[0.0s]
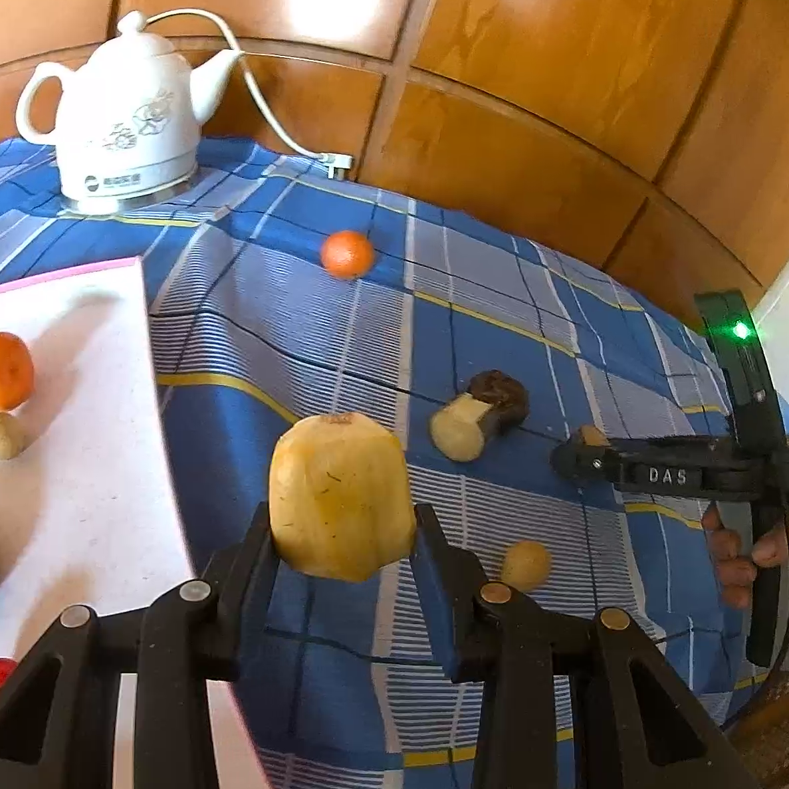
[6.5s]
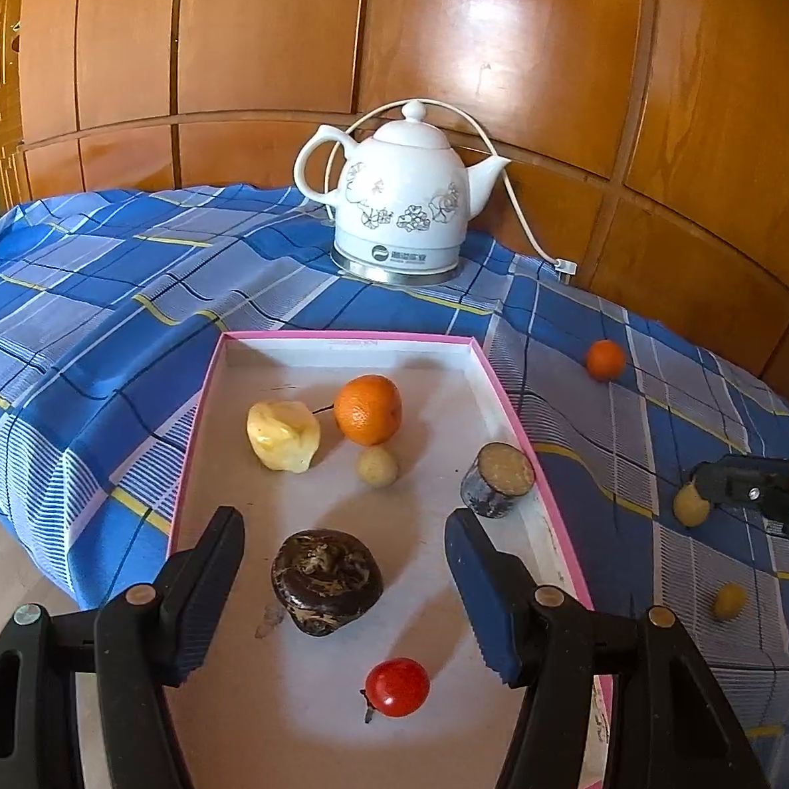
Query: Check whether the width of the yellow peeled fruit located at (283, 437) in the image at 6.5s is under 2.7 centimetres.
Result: no
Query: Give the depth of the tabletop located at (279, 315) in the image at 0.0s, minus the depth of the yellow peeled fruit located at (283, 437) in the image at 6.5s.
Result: 4.7 centimetres
